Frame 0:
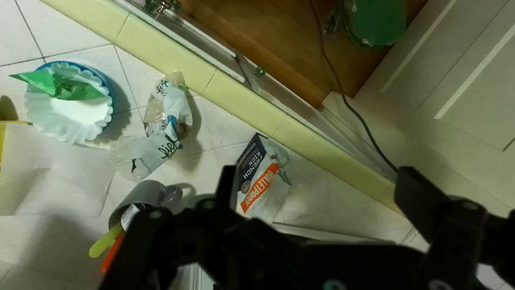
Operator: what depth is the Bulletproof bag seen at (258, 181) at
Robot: I'd say 46.7 centimetres.
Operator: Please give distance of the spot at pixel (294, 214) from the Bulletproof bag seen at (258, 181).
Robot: Straight line: 23.3 centimetres.
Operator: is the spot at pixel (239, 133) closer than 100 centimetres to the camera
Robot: Yes
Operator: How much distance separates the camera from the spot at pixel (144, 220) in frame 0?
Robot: That's 10.5 centimetres.
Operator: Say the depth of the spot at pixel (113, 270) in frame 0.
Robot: About 8.3 centimetres.
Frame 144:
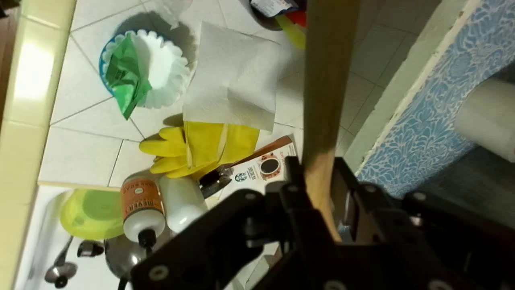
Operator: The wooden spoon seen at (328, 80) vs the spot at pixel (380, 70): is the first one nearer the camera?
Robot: Yes
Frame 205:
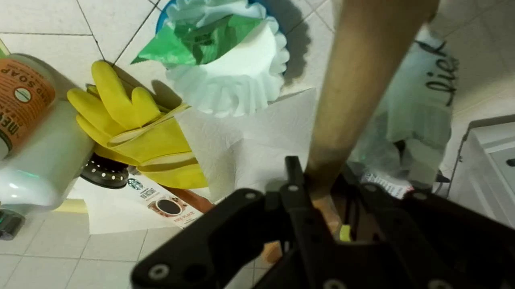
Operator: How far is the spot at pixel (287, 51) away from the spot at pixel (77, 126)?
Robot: Close to 27.8 centimetres.
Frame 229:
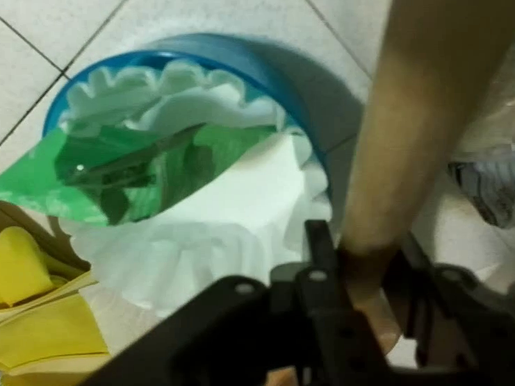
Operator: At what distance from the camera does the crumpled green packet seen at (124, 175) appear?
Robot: That's 15.5 centimetres.
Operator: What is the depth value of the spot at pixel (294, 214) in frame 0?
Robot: Depth: 66.4 centimetres.
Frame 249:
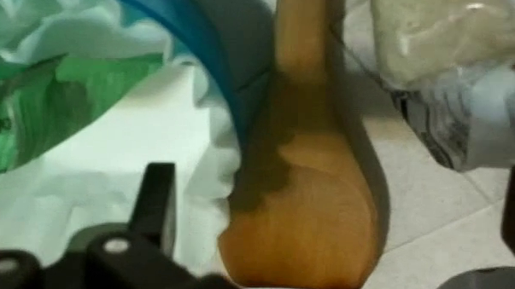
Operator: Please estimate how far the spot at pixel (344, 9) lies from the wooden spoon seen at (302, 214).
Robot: It's about 9.2 centimetres.
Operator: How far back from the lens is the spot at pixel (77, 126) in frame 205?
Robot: About 36.4 centimetres from the camera.
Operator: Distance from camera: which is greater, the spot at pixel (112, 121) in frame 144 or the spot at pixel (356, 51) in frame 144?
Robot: That would be the spot at pixel (356, 51) in frame 144.
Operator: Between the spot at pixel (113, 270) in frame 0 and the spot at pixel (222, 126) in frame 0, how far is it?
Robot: Approximately 47.4 centimetres.
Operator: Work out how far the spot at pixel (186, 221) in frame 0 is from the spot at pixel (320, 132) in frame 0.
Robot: Estimated: 58.0 centimetres.
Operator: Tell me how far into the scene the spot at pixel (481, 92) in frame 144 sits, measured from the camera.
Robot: Around 25.0 centimetres.
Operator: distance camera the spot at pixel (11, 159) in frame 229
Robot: Roughly 27.8 centimetres.
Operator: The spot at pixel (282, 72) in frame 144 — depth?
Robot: I'd say 58.9 centimetres.
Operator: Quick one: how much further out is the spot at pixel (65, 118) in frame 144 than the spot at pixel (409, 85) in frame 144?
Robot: I'd say 24.5 centimetres.
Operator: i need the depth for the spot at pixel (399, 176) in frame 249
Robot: That's 26.5 centimetres.
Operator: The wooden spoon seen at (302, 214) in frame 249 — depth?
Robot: About 26.8 centimetres from the camera.
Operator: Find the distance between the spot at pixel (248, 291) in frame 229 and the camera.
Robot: It's roughly 11.8 centimetres from the lens.
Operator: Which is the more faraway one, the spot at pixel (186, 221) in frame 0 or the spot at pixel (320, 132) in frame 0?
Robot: the spot at pixel (320, 132) in frame 0
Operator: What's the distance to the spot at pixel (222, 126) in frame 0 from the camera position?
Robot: Roughly 55.1 centimetres from the viewpoint.
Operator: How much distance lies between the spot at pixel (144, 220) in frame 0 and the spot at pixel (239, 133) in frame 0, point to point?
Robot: Just about 46.0 centimetres.
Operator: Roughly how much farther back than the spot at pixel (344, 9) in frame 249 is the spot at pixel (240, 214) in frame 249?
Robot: 5.1 centimetres.
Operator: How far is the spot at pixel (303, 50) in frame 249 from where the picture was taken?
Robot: Approximately 22.3 centimetres.
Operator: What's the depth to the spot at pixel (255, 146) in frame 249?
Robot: Roughly 24.8 centimetres.
